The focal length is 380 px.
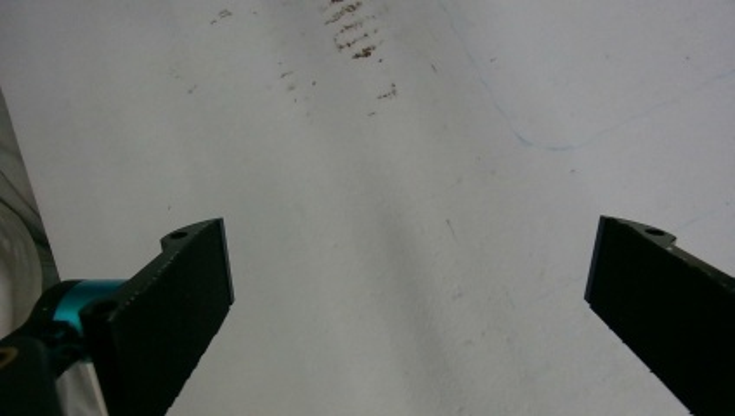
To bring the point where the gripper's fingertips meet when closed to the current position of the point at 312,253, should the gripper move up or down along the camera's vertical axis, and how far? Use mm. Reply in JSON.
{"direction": "down", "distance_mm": 22}

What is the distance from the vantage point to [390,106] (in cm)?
24.6

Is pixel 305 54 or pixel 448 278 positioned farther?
pixel 305 54

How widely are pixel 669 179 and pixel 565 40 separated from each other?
11.0 cm

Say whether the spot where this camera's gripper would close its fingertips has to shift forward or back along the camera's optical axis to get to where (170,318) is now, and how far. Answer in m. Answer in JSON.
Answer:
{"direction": "back", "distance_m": 0.040}

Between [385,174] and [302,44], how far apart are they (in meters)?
0.107

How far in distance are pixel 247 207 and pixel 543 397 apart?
21.2 centimetres

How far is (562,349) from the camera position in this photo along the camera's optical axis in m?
0.221

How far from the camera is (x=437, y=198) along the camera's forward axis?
9.30 inches

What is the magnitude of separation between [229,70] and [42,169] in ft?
0.464

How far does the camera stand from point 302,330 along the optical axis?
0.228 m

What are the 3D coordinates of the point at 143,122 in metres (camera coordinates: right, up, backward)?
(-0.151, 0.058, -0.253)

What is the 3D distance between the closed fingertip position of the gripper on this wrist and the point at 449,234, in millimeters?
128

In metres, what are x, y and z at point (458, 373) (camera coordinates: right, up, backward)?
(0.054, -0.098, -0.221)

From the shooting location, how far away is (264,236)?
23.7cm

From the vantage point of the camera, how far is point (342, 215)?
0.778 ft

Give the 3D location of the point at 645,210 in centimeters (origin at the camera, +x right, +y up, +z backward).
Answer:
(17.2, -0.2, -23.1)

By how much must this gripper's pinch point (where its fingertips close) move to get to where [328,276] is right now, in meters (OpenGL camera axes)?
(-0.032, -0.036, -0.120)

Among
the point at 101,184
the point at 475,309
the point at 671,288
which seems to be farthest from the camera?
the point at 101,184

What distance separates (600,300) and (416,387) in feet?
0.513

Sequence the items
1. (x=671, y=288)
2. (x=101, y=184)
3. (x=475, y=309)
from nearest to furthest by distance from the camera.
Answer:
(x=671, y=288) → (x=475, y=309) → (x=101, y=184)

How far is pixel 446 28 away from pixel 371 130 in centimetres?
8.8

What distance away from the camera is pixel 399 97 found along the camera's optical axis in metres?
0.247

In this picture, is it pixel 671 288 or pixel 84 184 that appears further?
pixel 84 184

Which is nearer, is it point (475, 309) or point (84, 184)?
point (475, 309)

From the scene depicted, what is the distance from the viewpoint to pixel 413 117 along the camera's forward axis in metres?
0.244

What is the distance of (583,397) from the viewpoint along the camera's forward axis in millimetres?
217
